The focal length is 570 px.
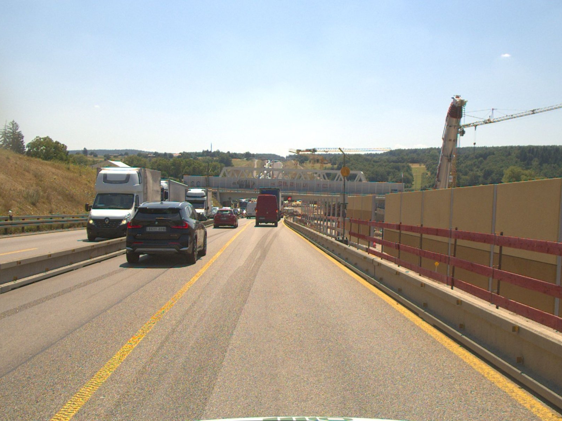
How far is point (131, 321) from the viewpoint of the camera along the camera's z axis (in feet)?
24.8

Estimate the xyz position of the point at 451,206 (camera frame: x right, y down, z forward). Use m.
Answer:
(8.05, -0.20, 26.79)

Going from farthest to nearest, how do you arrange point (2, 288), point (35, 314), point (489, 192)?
1. point (489, 192)
2. point (2, 288)
3. point (35, 314)

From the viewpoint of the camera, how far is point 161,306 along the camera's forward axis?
8768 millimetres

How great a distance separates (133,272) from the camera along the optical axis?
42.9 ft

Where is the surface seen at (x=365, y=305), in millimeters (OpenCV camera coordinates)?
(1357, 1447, 9113)

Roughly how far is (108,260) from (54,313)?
8.17m

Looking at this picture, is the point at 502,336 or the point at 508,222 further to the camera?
the point at 508,222

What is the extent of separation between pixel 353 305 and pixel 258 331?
236cm

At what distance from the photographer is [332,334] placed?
6895 millimetres

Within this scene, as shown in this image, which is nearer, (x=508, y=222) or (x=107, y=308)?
(x=107, y=308)

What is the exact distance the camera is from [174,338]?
6604 mm

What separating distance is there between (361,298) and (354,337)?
302 centimetres

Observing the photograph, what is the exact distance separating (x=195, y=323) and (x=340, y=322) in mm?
1956

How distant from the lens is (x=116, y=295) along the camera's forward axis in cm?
963

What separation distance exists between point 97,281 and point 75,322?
4104 millimetres

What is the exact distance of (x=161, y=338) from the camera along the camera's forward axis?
6.80 m

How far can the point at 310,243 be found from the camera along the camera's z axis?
25468 mm

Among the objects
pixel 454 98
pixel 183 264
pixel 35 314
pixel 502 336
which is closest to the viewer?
pixel 502 336

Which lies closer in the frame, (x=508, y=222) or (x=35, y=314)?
(x=35, y=314)

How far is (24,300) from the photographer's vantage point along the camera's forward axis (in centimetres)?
908

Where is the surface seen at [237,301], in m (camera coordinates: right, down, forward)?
(-0.72, 1.43, 9.35)

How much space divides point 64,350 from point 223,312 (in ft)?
8.52
